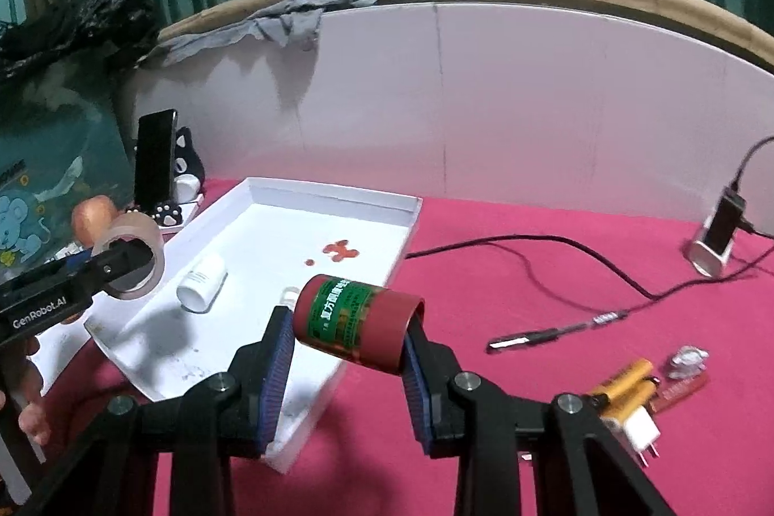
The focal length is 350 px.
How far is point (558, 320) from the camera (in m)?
0.265
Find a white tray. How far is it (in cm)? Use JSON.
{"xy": [269, 225], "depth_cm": 44.8}
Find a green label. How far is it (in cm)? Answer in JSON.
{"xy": [342, 302], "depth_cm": 11.0}
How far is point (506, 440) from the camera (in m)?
0.053
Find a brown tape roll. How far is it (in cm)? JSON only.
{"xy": [131, 225], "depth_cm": 19.7}
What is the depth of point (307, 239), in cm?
41.3
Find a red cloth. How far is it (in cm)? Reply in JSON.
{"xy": [361, 504], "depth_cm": 17.4}
